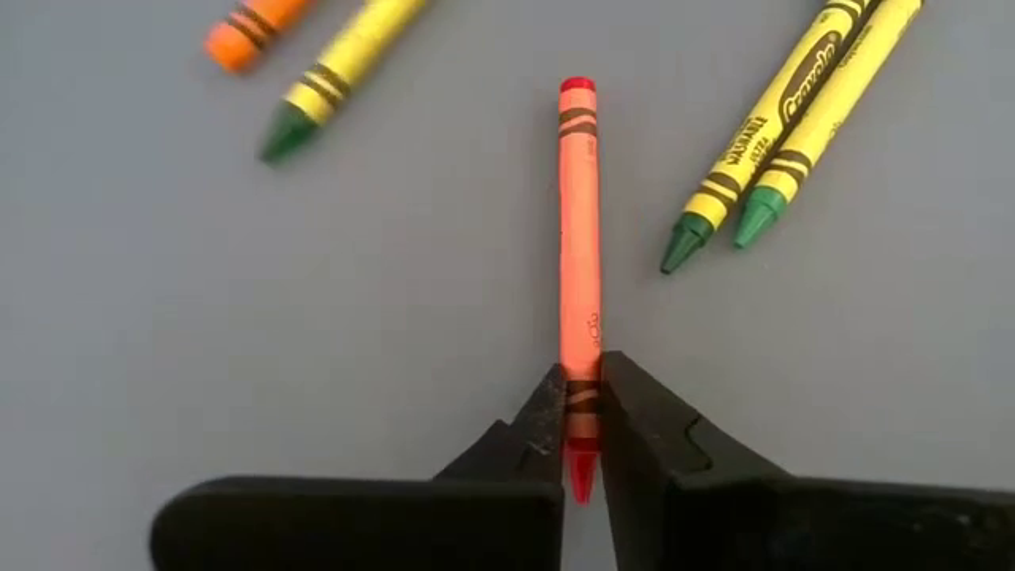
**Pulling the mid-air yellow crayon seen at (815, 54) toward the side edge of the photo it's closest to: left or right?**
Right

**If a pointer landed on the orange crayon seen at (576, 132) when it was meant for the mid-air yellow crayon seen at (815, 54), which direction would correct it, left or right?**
Right

